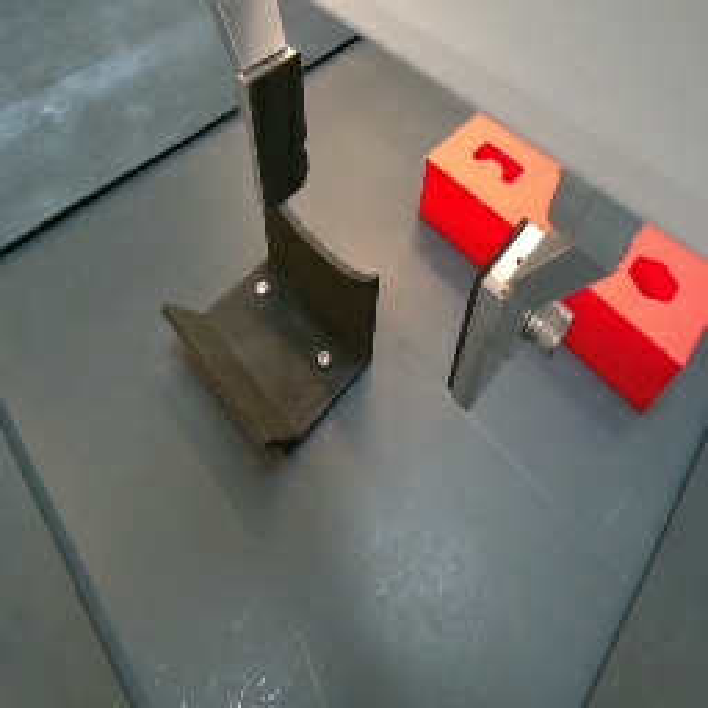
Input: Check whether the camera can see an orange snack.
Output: No.
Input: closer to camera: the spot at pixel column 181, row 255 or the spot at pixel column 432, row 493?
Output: spot at pixel column 432, row 493
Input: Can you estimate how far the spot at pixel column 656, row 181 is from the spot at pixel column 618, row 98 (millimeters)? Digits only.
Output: 10
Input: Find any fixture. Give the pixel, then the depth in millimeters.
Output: column 277, row 347, 340 mm
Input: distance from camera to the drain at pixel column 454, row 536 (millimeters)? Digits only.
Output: Can't see any drain.
